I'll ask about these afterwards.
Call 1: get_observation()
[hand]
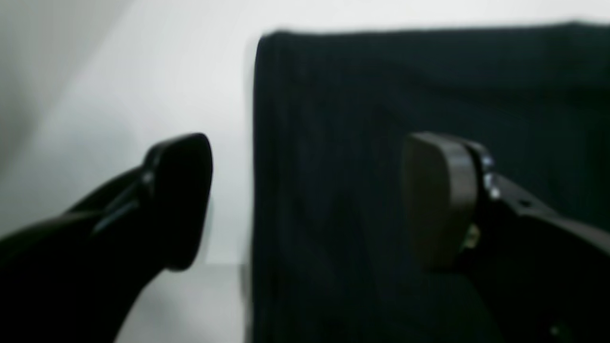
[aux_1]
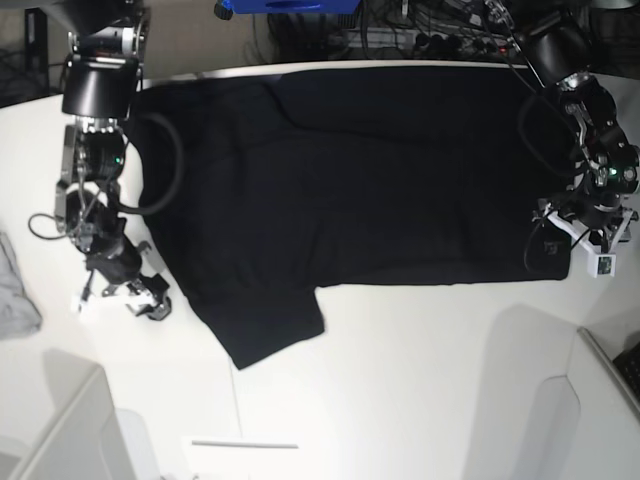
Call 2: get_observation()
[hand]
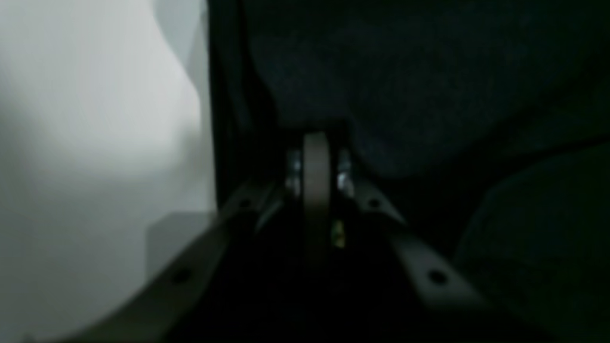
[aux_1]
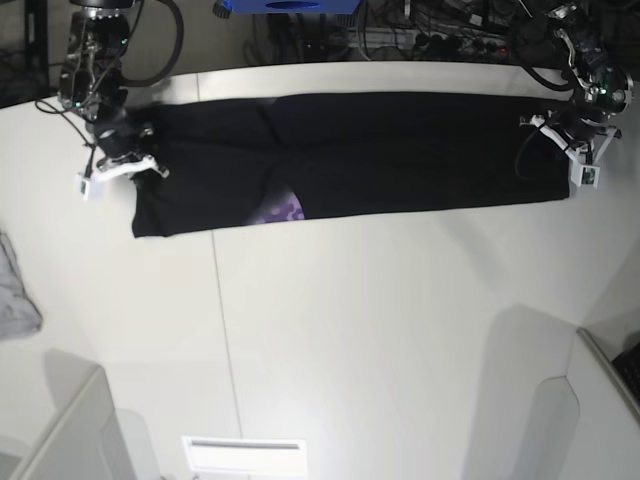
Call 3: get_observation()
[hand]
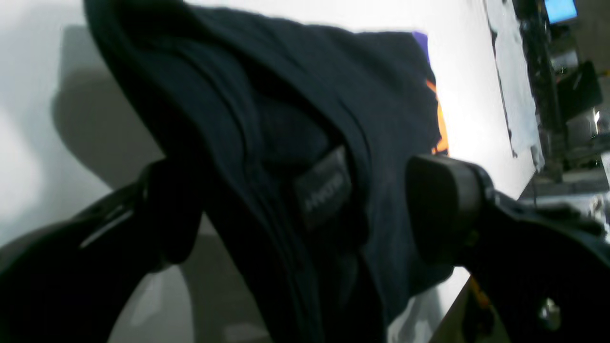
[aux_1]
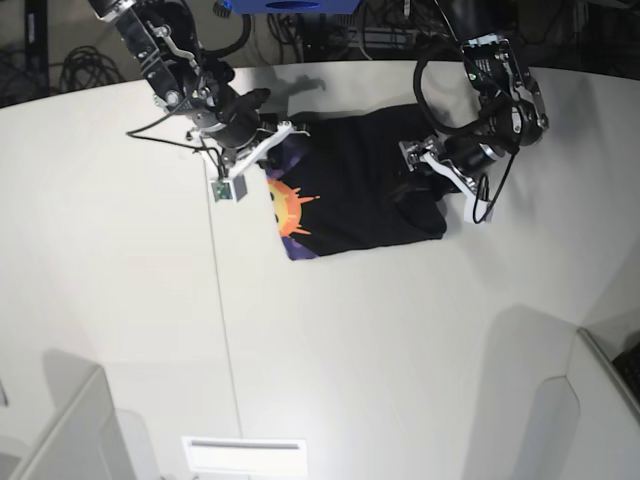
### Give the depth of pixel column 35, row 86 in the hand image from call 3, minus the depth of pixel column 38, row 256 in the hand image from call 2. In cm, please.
-7.6 centimeters

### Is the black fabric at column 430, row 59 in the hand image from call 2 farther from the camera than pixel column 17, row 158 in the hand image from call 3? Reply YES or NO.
YES

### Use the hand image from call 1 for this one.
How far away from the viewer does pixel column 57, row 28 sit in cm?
24.5 centimeters

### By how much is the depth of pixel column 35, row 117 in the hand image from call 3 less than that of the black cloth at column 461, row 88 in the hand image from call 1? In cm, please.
11.1 centimeters

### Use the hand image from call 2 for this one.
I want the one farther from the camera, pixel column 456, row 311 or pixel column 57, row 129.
pixel column 57, row 129

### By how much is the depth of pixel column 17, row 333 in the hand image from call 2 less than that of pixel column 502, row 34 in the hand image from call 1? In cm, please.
2.6 centimeters

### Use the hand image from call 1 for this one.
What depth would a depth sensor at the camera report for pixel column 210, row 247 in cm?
20.8 centimeters

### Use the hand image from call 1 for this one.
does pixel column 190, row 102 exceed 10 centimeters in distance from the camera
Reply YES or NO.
YES

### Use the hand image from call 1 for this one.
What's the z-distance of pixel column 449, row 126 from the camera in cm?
18.8 centimeters

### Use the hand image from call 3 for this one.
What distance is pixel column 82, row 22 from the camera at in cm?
8.8 centimeters

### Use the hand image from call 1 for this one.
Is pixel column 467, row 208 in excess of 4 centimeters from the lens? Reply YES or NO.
YES

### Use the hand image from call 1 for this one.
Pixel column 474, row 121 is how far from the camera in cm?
18.5 centimeters

